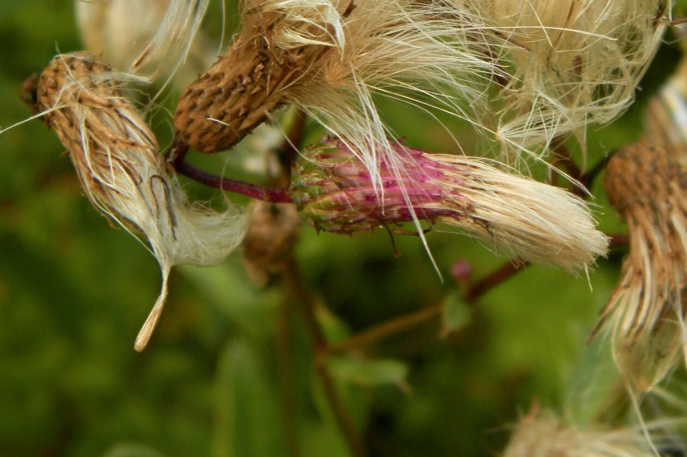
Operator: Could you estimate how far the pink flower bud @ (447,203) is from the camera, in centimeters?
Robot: 11.8 centimeters
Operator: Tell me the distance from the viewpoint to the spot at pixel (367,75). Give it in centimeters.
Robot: 12.5 centimeters
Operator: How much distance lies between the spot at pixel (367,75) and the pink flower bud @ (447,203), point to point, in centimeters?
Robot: 1.3 centimeters
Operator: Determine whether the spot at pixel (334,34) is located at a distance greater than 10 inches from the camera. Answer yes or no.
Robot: no
